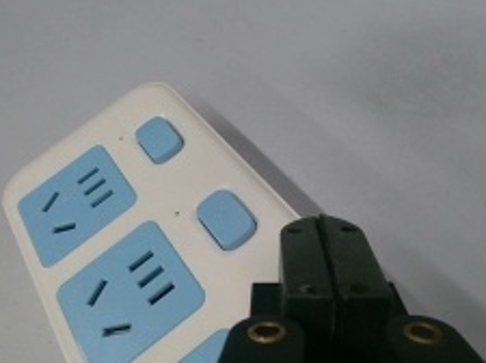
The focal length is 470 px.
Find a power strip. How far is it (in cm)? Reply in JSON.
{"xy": [147, 217], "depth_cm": 13.6}
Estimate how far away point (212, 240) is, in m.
0.125
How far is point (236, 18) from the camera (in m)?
0.224
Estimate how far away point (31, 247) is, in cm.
14.4
